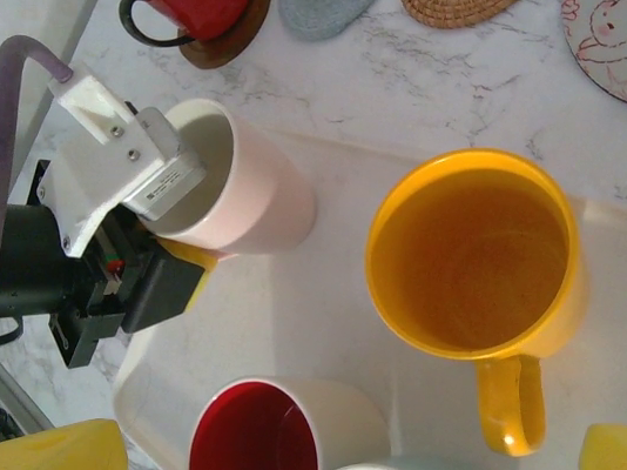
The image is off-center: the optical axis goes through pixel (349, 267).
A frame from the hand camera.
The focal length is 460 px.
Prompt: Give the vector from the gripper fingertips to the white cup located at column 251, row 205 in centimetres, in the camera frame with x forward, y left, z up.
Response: (16.4, 5.5, 7.0)

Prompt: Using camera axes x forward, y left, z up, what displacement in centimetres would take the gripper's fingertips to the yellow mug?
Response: (16.5, -7.0, 3.2)

